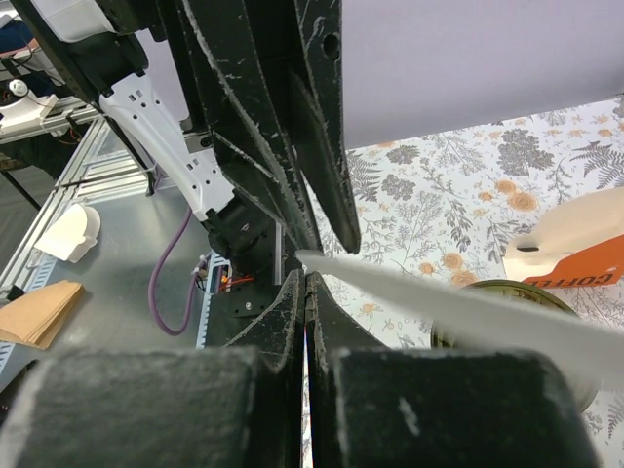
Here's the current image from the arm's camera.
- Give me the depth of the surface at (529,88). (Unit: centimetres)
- 75.5 cm
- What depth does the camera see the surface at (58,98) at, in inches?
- 49.2 in
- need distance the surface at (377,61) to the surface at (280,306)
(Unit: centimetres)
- 70.2 cm
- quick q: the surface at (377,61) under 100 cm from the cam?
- Yes
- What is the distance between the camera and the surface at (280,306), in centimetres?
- 10.7 cm
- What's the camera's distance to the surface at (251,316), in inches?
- 22.2 in
